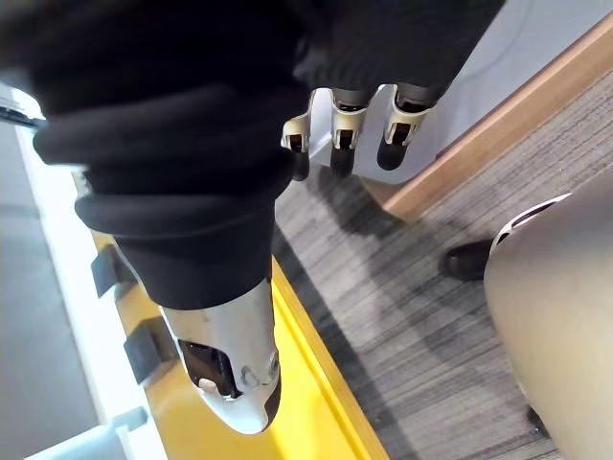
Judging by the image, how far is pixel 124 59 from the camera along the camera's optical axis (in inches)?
1.45

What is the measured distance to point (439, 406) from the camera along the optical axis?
56.3 cm

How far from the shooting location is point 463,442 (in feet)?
1.772

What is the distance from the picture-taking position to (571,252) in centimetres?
10.6

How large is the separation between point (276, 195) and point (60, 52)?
0.037 meters

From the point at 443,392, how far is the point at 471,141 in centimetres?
46.0

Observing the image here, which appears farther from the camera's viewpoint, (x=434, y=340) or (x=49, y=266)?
(x=49, y=266)

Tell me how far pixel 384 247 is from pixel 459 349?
0.771 ft

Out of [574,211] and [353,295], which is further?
[353,295]

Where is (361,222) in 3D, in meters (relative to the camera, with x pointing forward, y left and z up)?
(0.647, -0.137, 0.043)

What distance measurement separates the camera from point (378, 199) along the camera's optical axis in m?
0.447

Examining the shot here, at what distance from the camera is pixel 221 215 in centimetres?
4.9

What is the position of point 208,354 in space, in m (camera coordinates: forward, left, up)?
(0.061, 0.019, -0.024)

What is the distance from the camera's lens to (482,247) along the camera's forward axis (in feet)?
1.708

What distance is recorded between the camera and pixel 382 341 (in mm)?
621

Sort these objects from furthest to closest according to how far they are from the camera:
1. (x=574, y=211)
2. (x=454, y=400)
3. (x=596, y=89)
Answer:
(x=454, y=400) → (x=596, y=89) → (x=574, y=211)

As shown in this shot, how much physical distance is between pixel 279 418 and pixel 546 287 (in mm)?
466

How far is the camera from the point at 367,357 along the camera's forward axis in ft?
2.093

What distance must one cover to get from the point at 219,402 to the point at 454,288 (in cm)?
57.6

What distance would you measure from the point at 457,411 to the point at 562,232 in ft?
1.876

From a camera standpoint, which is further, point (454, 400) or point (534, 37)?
point (454, 400)

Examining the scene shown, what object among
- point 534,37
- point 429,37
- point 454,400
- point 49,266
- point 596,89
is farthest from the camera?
point 49,266

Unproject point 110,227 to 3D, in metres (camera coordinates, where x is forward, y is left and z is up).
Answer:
(0.047, 0.031, 0.002)
